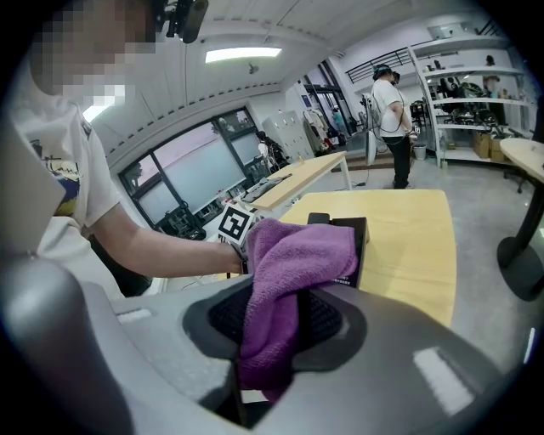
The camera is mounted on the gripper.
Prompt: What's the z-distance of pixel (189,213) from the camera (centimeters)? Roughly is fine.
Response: Around 223 cm.

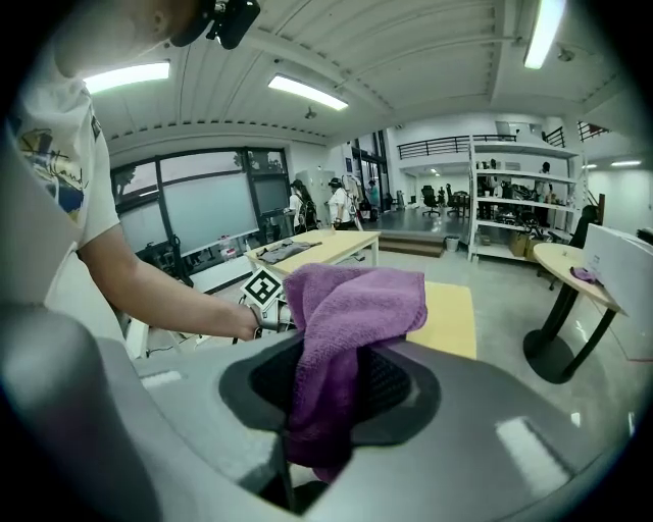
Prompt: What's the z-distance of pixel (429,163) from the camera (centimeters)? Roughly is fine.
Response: Around 628 cm.

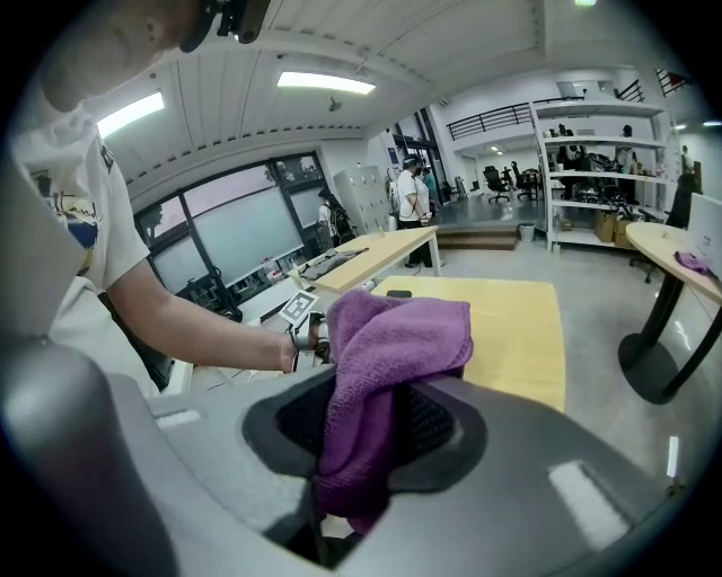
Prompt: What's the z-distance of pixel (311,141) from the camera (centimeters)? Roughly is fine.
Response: Around 260 cm.

